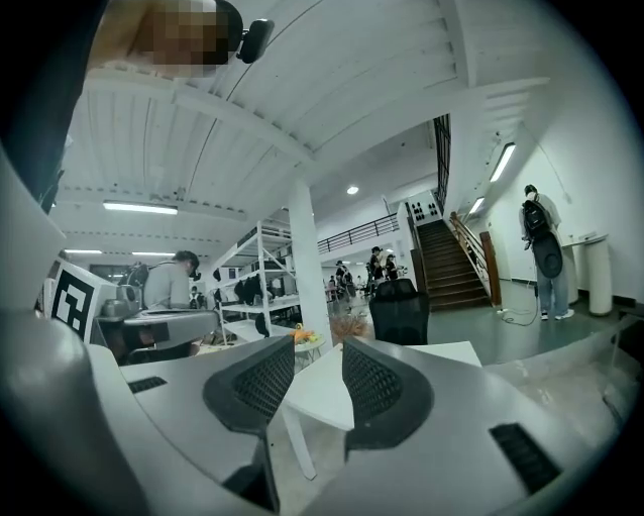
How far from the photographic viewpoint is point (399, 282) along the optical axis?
47.54 inches

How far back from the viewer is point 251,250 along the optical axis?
6.909ft

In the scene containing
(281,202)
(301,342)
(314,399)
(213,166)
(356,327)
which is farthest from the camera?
(281,202)

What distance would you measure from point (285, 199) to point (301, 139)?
936 millimetres

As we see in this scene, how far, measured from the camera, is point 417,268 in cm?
261.3

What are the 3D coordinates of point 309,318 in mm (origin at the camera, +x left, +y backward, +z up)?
(146, -1705, -706)

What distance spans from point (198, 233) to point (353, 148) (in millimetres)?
3922

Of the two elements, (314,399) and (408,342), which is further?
(408,342)

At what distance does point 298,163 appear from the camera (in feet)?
6.363

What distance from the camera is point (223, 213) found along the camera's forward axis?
2572mm

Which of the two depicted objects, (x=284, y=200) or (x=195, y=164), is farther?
(x=284, y=200)

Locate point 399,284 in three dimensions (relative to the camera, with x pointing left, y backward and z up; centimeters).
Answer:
(-65.1, -120.4, -21.9)

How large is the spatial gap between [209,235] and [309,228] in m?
3.185

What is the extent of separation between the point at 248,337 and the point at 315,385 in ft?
5.433

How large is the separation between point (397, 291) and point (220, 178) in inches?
104.28

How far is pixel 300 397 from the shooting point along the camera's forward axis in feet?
1.596

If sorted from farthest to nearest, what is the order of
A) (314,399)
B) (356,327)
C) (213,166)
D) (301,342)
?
(213,166) > (301,342) > (356,327) > (314,399)

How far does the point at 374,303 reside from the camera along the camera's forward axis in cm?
128.6

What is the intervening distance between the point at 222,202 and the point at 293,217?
156.8 centimetres

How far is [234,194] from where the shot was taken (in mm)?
2291

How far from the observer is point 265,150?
5.305ft

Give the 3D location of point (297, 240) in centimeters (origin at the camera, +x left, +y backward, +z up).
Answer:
(31.1, -190.2, 21.6)

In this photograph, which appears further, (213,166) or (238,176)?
(238,176)
